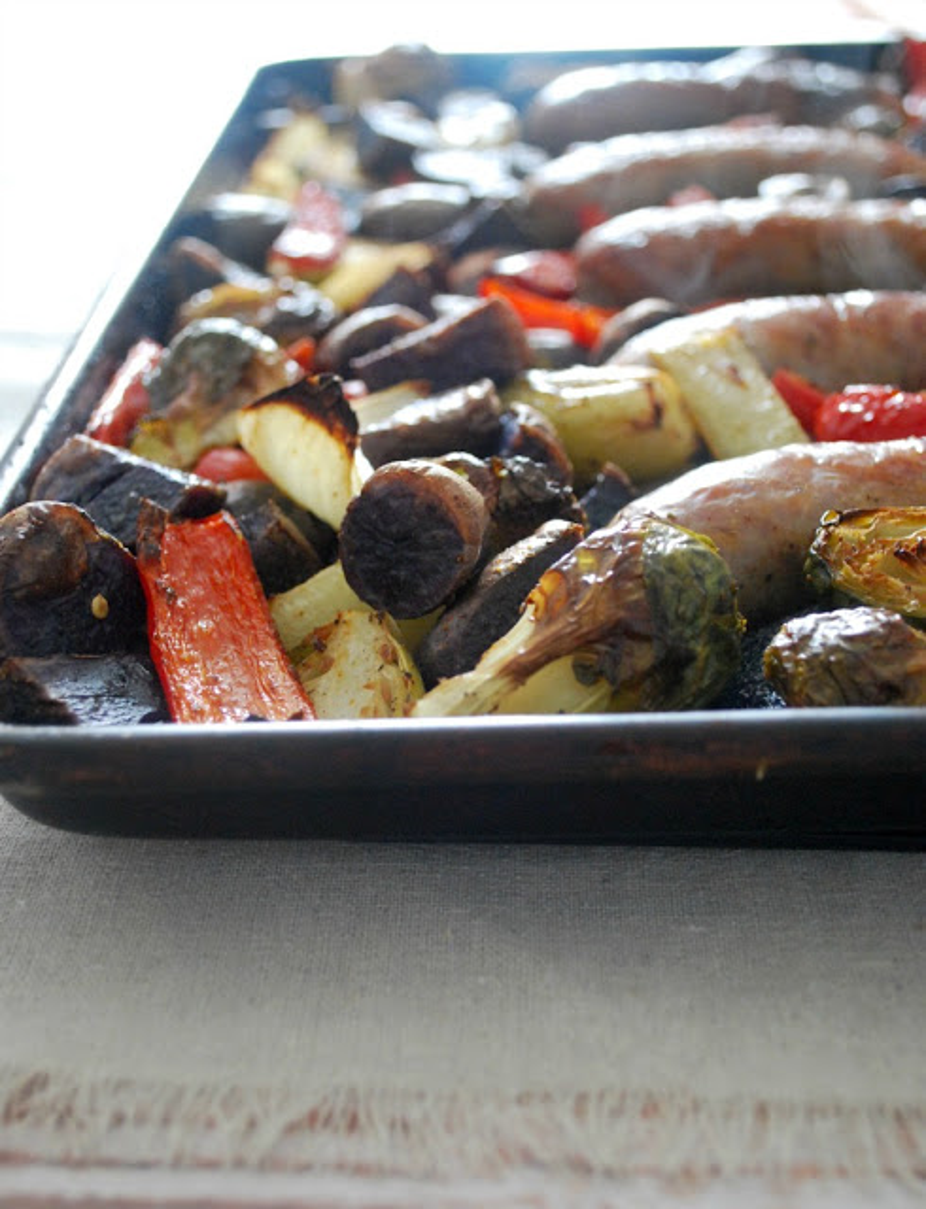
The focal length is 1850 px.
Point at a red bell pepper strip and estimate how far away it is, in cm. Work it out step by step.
Location: (212, 624)
Opposite edges: (155, 505), (254, 718)
Span in the image = sqrt((254 - 155)^2 + (718 - 505)^2) = 235 px
Real span: about 4.2 cm
Distance from the camera = focal length * real span / span in the image = 1850 * 4.2 / 235 = 33.1 cm
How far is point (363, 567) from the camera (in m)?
0.326
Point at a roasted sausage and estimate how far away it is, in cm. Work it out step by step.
Location: (698, 95)
Opposite edges: (528, 110), (891, 84)
Span in the image = sqrt((891 - 528)^2 + (110 - 84)^2) = 364 px
Real span: about 12.0 cm
Distance from the camera = focal length * real span / span in the image = 1850 * 12.0 / 364 = 61.0 cm
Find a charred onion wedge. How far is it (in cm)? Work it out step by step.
Location: (307, 444)
Opposite edges: (282, 390), (339, 524)
Span in the image = sqrt((339 - 282)^2 + (524 - 390)^2) = 146 px
Real span: about 2.9 cm
Distance from the camera = focal length * real span / span in the image = 1850 * 2.9 / 146 = 36.7 cm
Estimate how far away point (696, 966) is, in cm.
29.2
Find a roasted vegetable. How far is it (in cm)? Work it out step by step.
Location: (611, 630)
Opposite edges: (418, 709), (732, 580)
Span in the image = sqrt((732 - 418)^2 + (709 - 580)^2) = 339 px
Real span: about 5.6 cm
Distance from the camera = focal length * real span / span in the image = 1850 * 5.6 / 339 = 30.6 cm
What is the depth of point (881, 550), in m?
0.316
